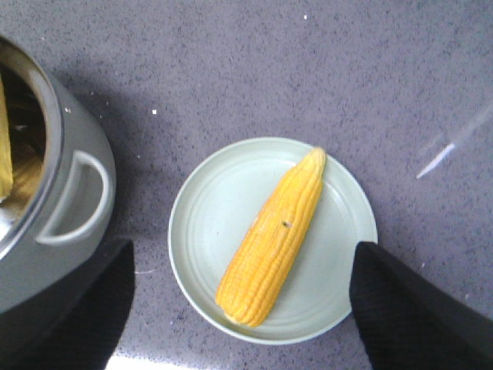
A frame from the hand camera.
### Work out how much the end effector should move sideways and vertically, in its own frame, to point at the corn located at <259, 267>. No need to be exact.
0.01 m to the right; 0.12 m down

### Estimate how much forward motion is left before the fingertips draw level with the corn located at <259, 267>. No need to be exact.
0.17 m

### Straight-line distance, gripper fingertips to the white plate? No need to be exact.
0.27 m

